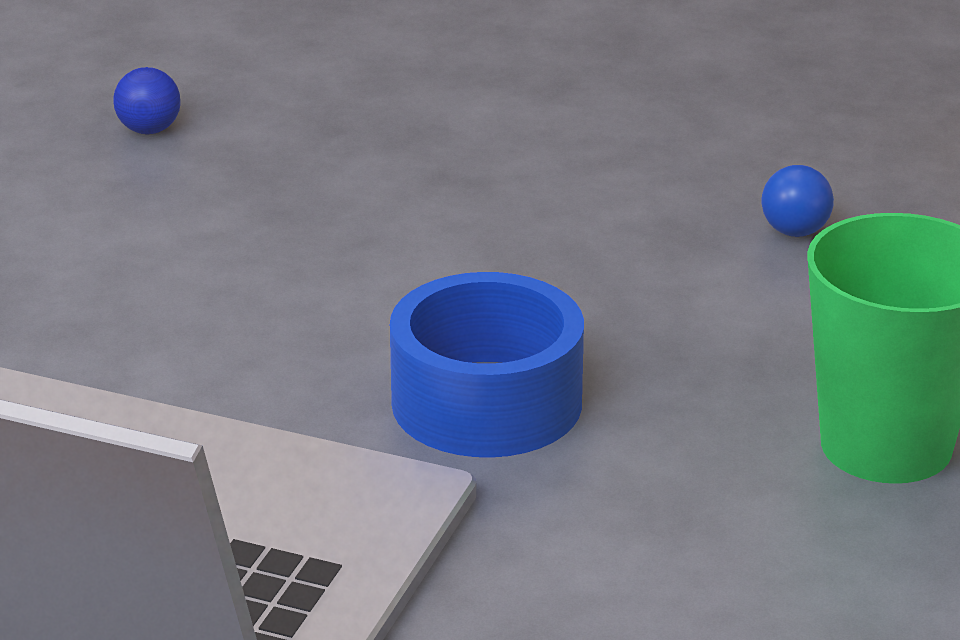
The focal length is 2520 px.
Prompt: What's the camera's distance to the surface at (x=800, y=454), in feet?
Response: 4.0 feet.

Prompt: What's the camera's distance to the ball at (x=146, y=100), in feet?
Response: 4.9 feet.

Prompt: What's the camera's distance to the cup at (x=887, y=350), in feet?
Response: 3.8 feet.

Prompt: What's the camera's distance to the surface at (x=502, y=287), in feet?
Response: 4.2 feet.

